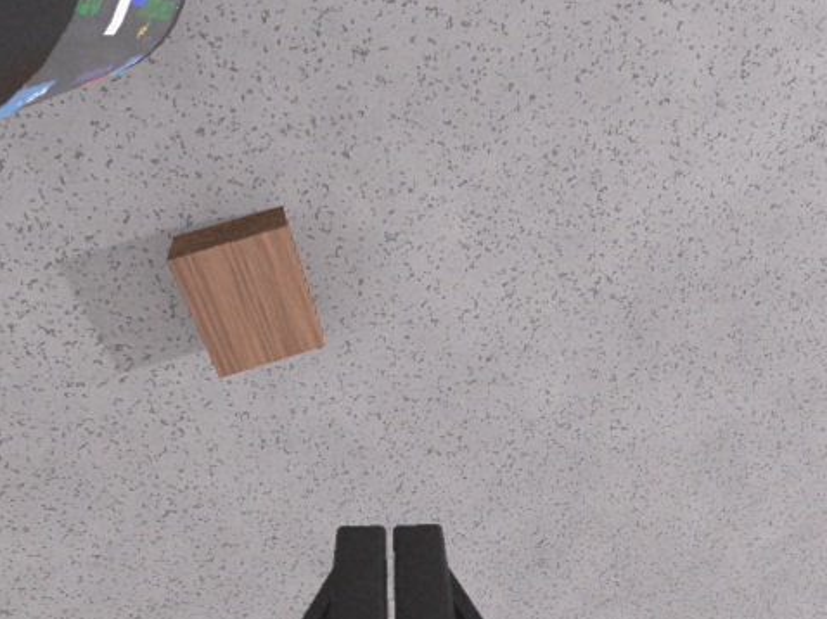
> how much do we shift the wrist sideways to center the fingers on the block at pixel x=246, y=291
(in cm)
4.4 cm to the left
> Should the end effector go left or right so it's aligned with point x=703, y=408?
right
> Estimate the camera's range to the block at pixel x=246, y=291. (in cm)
~17.9 cm
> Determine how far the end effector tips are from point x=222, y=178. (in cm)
~14.3 cm
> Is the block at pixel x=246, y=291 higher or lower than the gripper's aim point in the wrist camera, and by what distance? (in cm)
0.6 cm up
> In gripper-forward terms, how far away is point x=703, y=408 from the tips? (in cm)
~19.0 cm
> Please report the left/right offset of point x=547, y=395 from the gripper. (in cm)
7.4 cm to the right
